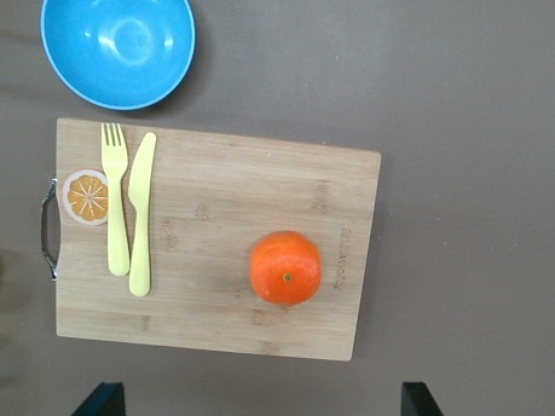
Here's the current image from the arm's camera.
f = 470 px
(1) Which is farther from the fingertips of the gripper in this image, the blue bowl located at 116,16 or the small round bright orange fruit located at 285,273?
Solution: the blue bowl
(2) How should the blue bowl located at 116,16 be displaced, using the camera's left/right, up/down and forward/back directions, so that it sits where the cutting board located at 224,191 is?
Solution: right by 3.8 in / down by 6.5 in / forward by 1.7 in
